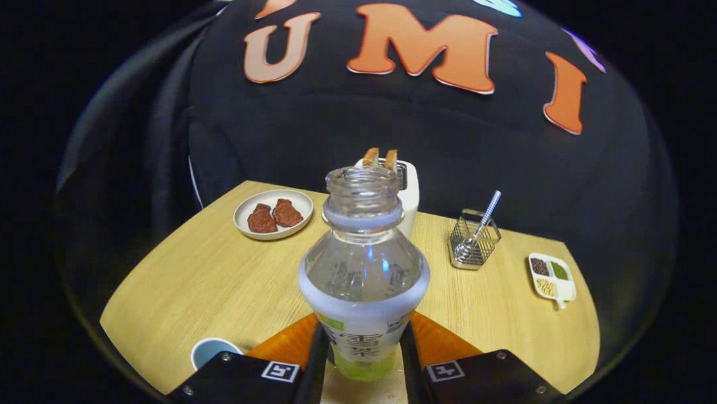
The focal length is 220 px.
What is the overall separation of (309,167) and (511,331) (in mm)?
704

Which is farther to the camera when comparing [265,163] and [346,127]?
[265,163]

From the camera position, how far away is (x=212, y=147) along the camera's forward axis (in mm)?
755

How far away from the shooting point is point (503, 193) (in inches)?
19.42

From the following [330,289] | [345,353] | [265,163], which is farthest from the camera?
[265,163]

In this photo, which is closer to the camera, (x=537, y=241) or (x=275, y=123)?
(x=537, y=241)

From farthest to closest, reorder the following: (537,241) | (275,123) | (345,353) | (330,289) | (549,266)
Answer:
(275,123)
(537,241)
(549,266)
(345,353)
(330,289)

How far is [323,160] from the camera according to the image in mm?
633

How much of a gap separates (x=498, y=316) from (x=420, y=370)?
33.3cm

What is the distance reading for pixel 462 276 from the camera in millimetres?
362

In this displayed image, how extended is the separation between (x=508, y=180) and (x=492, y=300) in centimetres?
35.7

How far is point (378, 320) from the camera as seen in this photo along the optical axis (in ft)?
0.246

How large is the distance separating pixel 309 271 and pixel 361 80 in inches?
21.65

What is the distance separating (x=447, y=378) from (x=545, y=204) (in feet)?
2.146

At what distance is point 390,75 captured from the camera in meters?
0.442

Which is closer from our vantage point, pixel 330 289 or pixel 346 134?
pixel 330 289

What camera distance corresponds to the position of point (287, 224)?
47.2 centimetres

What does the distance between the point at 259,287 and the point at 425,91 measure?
59.6cm

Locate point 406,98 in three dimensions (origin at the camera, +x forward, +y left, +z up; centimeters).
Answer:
(46.3, -11.2, 29.4)

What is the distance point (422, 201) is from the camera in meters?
0.593

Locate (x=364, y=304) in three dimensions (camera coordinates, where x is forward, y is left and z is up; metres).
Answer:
(0.075, -0.002, -0.046)

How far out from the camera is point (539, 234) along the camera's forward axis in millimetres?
498

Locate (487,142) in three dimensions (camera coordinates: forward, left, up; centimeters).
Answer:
(44.8, -31.6, 17.9)
